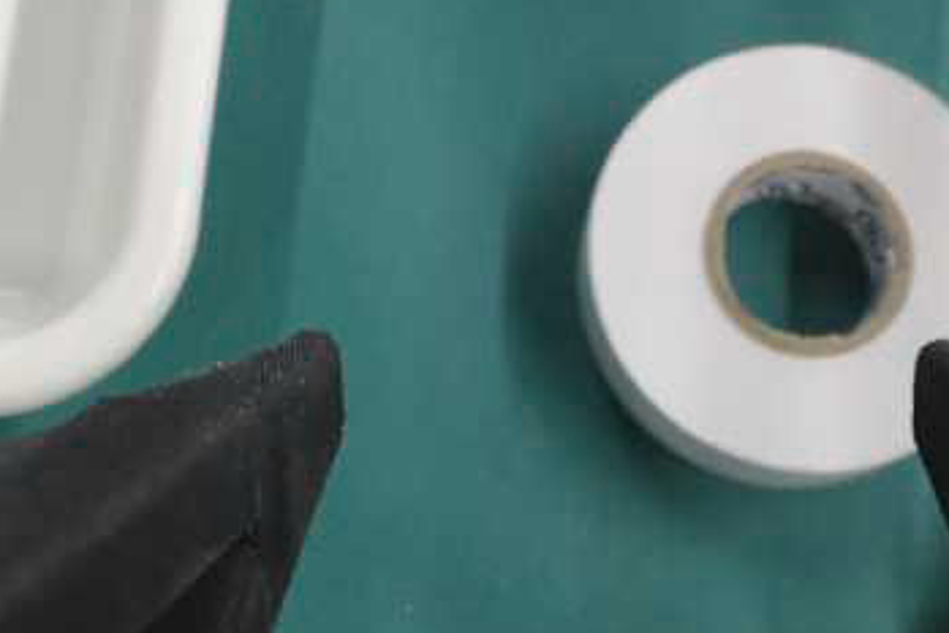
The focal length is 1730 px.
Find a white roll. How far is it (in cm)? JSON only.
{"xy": [811, 126], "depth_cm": 30.0}
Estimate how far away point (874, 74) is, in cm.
30.3
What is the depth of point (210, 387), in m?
0.143
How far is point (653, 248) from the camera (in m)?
0.292
